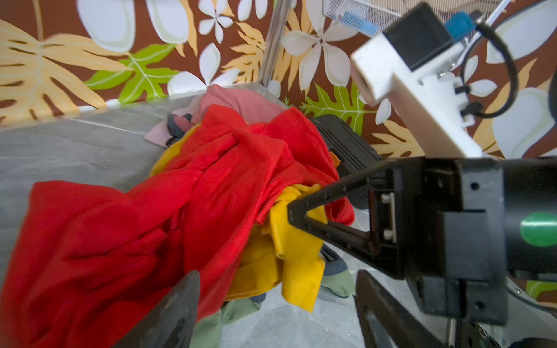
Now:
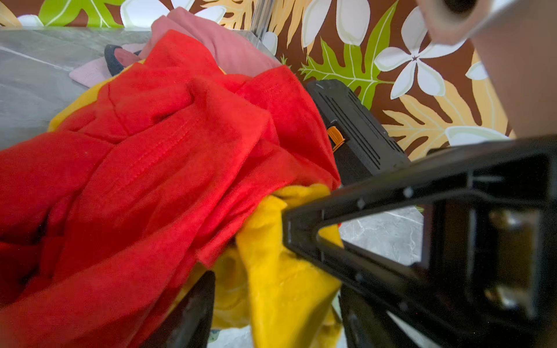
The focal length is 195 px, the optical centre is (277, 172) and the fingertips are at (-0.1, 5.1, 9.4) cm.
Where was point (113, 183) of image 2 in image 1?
[205, 193]
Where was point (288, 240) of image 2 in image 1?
[291, 219]
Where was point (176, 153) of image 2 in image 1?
[234, 172]
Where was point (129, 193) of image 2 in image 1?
[213, 196]
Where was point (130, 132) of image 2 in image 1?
[209, 164]
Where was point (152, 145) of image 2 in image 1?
[221, 169]
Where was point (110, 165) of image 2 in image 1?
[202, 183]
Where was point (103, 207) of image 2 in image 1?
[202, 206]
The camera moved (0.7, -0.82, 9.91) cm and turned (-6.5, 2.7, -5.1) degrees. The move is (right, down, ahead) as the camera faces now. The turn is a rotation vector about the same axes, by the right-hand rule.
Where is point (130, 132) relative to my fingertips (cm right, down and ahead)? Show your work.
Match in image 1: (209, 164)
Lens distortion: small
Corrected for the turn = (209, 164) rotated by (6.5, -2.7, 5.1) degrees = (200, 135)
Disparity in x = 200 - 130 = 70 px
Pixels from centre = 200 - 277 = -77 px
Depth = (focal length * move right - pixels from centre * move ahead) / disparity = (195 * 0.7 - (-77) * 9.91) / 70 = (136.5 - (-763.07)) / 70 = 899.57 / 70 = 12.9 cm
Right of the camera ~ -9.7 cm
Down from the camera ~ -2.4 cm
Offset = (right, down, depth) - fingertips = (-9.7, -2.4, 12.9) - (-0.1, 5.1, 9.4) = (-9.6, -7.5, 3.5) cm
If I closed now, would that point be between the fingertips? no
